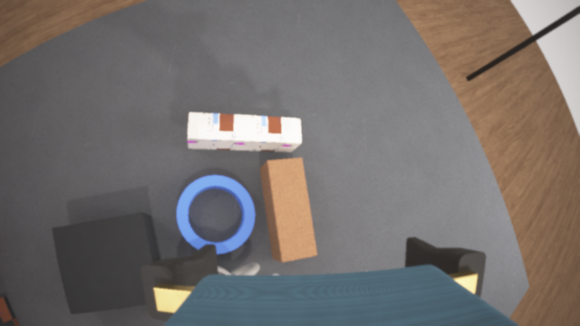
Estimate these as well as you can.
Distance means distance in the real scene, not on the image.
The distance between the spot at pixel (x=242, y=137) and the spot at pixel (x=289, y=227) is 13.3cm.
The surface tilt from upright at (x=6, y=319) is 89°.
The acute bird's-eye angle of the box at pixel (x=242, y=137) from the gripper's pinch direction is 1°.
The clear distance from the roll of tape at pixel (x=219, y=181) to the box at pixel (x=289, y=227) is 2.0cm.
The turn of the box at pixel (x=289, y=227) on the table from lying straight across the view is 81°.
